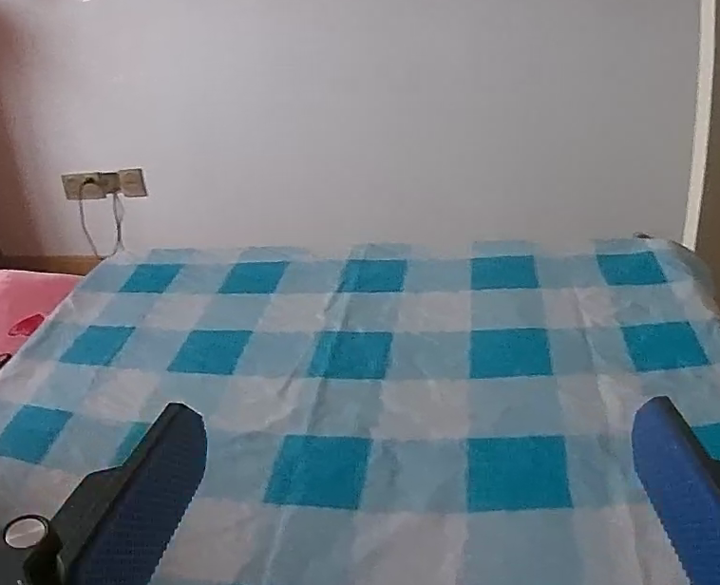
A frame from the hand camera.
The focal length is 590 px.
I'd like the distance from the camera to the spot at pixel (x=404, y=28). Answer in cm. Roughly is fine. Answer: I'd say 134 cm.
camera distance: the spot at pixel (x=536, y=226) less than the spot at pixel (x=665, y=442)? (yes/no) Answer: No.
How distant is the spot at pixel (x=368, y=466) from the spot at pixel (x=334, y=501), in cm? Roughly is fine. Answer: That's roughly 3 cm.
